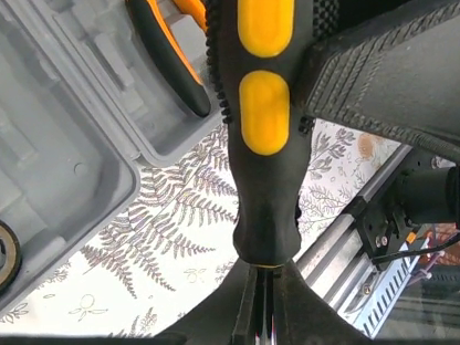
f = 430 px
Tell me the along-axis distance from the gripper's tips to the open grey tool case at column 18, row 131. 90 mm
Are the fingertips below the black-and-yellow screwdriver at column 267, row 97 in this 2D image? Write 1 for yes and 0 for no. 1
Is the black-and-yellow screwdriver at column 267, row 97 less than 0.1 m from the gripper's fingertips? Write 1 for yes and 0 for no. 1
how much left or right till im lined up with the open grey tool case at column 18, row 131 130 mm left
